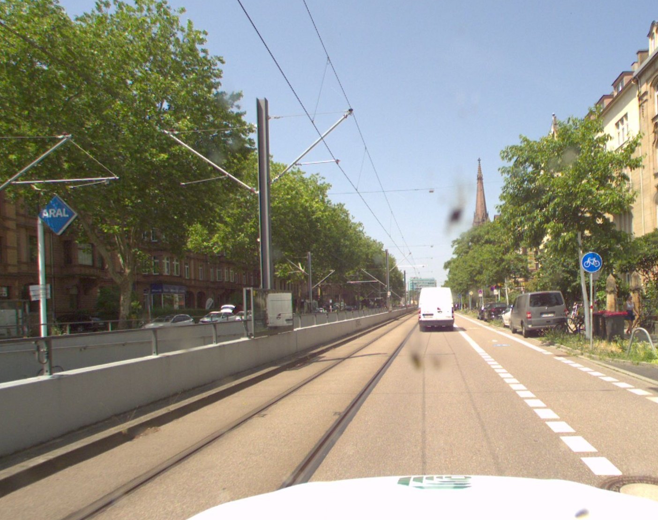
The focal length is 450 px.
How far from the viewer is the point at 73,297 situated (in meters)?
47.0

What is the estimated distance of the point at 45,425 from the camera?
5641mm

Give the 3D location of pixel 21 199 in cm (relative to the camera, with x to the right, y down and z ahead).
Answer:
(-2018, -382, 3700)

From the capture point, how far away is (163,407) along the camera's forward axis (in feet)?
24.1

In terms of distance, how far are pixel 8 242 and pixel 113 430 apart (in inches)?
1607

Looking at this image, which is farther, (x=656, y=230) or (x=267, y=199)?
(x=656, y=230)

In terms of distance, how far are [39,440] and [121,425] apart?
36.6 inches

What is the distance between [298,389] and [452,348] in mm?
8264

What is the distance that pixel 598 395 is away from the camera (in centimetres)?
656

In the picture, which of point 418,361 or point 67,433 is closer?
point 67,433

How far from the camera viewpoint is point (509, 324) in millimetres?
24941

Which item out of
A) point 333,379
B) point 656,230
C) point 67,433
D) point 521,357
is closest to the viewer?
point 67,433

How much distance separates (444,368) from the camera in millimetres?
10675

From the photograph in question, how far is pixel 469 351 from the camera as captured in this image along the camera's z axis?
46.6 feet

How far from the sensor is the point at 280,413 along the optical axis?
6.89 meters

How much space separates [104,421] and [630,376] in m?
9.23

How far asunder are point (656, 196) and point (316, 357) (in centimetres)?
2469

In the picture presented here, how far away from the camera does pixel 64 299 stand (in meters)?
45.3

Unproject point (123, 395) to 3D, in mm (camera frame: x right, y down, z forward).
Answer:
(-2724, 1881, 6919)

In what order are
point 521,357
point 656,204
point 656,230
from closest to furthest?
point 521,357 → point 656,230 → point 656,204

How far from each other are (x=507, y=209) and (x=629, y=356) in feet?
20.4

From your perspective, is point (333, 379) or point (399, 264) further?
point (399, 264)

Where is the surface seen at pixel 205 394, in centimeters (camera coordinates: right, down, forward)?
(-207, 234, 845)
